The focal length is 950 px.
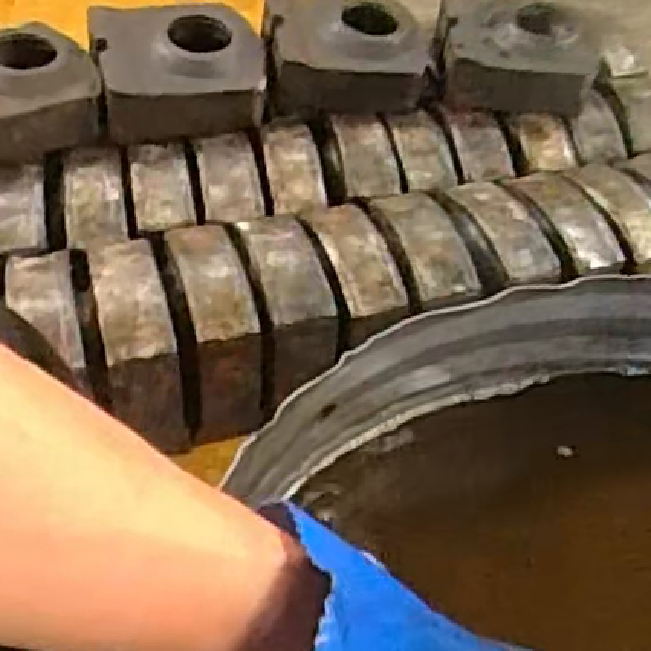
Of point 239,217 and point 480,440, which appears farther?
point 239,217

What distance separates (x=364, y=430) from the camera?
24.80 inches

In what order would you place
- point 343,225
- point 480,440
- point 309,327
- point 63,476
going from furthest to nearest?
point 343,225 > point 309,327 > point 480,440 > point 63,476

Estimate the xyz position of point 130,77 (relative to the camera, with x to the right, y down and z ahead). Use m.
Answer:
(-0.216, -0.275, 1.047)

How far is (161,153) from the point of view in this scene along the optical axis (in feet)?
3.486

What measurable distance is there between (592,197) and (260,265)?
373 millimetres

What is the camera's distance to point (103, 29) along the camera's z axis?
1.123 m

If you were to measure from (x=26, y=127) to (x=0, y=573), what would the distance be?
31.97 inches

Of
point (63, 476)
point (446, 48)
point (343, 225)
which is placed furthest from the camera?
point (446, 48)

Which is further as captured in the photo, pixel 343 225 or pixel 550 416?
pixel 343 225

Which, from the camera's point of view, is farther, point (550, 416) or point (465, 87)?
point (465, 87)

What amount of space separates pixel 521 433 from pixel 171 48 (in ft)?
2.191

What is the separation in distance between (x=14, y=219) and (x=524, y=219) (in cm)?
53.7

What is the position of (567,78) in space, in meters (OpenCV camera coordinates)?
(0.291, -0.296, 1.127)

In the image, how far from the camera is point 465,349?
617mm

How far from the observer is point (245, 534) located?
0.374 m

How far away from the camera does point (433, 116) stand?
1.126 meters

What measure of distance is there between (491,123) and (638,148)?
7.17 inches

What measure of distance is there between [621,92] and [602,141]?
5.22 inches

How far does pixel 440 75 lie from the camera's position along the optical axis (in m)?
1.136

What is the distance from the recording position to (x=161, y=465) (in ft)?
1.182

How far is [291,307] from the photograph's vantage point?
3.048 feet

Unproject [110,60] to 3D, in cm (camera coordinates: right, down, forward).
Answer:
(-24.1, -29.8, 106.4)
